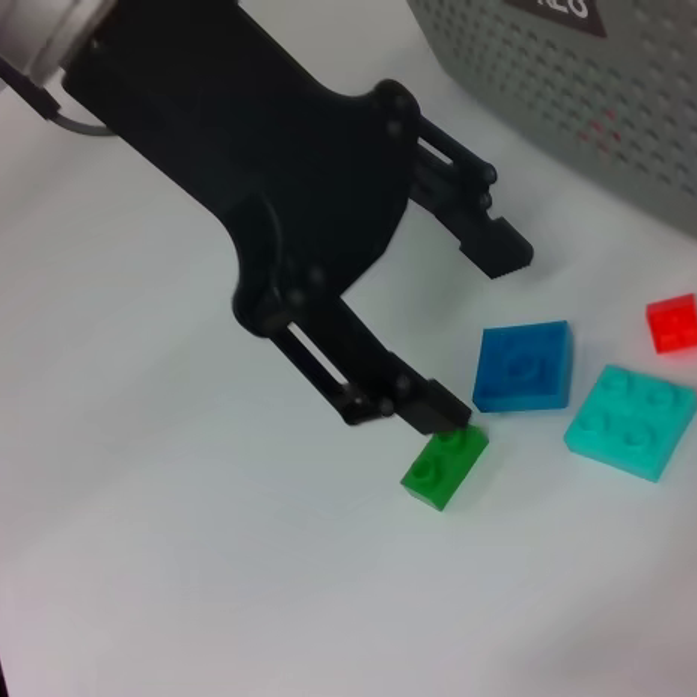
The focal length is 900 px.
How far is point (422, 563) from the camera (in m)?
0.31
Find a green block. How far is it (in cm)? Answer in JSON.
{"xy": [446, 465], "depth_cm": 31.6}
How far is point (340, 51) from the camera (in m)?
0.51
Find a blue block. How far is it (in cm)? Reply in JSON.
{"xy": [524, 367], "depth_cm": 32.2}
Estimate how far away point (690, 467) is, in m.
0.28
